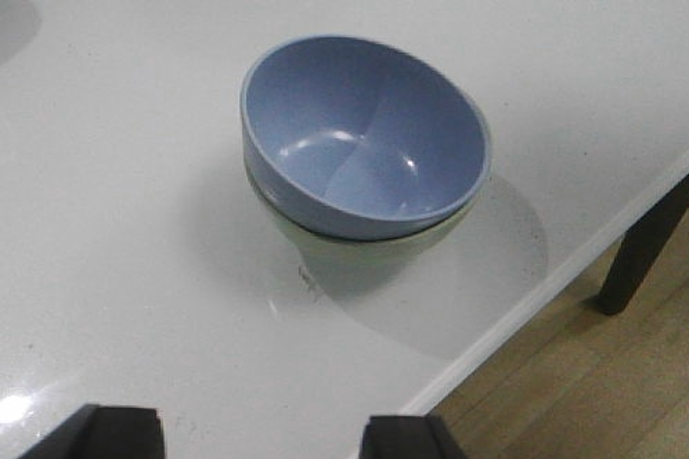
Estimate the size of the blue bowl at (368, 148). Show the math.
Actual span ≈ 12.9 cm
Edges: (244, 138), (487, 138)
Apparent span = 487 - 244 = 243 px
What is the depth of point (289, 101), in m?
0.398
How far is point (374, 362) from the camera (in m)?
0.364
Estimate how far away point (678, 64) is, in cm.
45.5
